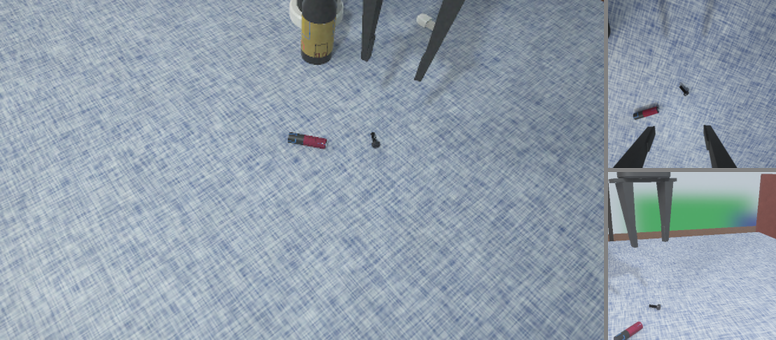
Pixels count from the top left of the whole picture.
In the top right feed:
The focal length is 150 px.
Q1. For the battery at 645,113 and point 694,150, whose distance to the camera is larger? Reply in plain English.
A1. Of the battery at 645,113 and point 694,150, the one with the larger depth is point 694,150.

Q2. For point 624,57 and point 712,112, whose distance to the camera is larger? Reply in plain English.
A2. Of point 624,57 and point 712,112, the one with the larger depth is point 712,112.

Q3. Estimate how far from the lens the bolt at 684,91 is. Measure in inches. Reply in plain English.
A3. The distance between the camera and the bolt at 684,91 comes out to 11.1 in.

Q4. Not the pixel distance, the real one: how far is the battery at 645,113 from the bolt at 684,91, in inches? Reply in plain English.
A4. The Euclidean distance from the battery at 645,113 to the bolt at 684,91 measures 3.4 in.

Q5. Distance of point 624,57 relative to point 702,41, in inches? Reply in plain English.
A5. distance from point 702,41 to point 624,57 is roughly 5.7 in

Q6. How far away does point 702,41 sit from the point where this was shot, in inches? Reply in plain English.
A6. Point 702,41 appears at a camera distance of 10.3 in.

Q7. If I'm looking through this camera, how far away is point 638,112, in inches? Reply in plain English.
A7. Point 638,112 lies at roughly 11.4 in from the camera.

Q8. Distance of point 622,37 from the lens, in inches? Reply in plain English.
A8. The distance between the camera and point 622,37 comes out to 10.0 in.

